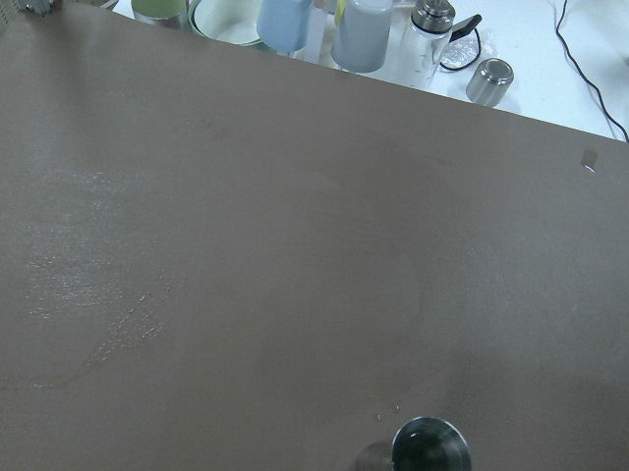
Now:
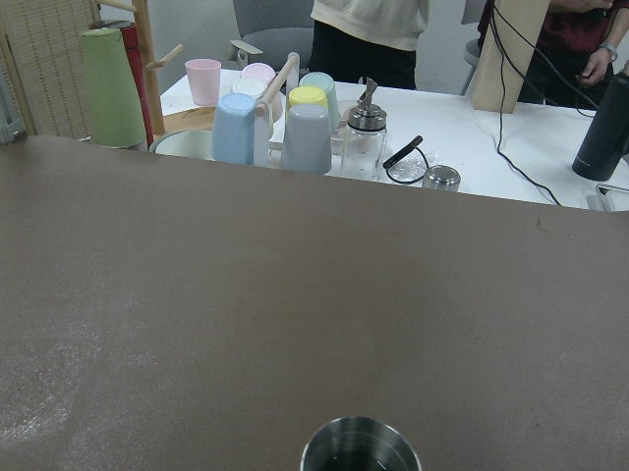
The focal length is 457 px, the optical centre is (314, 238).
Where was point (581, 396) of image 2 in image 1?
[577, 352]
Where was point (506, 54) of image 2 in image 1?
out of view
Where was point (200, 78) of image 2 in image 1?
out of view
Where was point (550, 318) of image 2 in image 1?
[567, 269]
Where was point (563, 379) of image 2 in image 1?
[565, 334]
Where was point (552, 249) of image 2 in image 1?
[587, 188]
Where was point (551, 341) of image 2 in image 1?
[563, 294]
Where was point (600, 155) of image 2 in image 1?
out of view
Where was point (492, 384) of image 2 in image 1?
[498, 335]
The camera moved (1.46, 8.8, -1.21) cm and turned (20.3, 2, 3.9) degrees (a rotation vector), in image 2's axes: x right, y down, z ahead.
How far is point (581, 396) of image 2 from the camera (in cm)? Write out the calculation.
Same point in image 1: (577, 352)
Lens distortion: small
Without the rotation = (577, 352) rotated by (-20.3, -2, -3.9) degrees = (611, 522)
Disparity in y = 522 - 396 = 126 px
Pixels from centre = 522 - 238 = 284 px
Depth = (focal length * move down - pixels from centre * move ahead) / disparity = (457 * 8.8 - 284 * (-1.21)) / 126 = (4021.6 - (-343.64)) / 126 = 4365.24 / 126 = 34.6 cm
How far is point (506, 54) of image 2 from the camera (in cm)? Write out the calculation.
Same point in image 1: out of view, so can't triangulate
Depth ~ 101.5 cm
